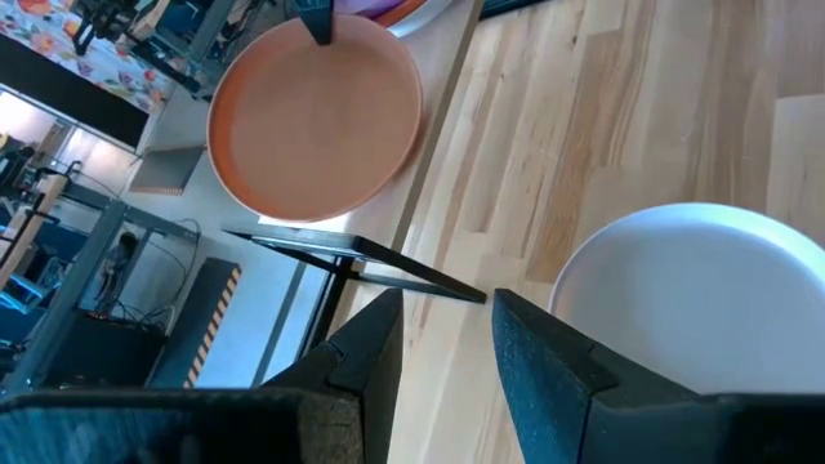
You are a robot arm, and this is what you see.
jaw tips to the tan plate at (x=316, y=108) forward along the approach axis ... 11.5 inches.
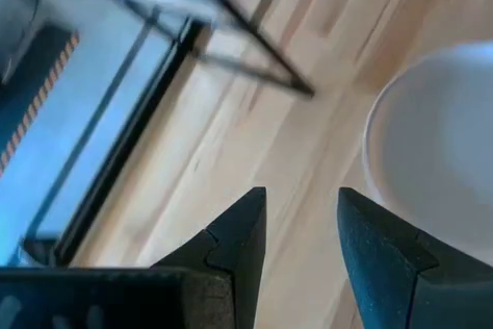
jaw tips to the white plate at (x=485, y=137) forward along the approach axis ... 7.1 inches.
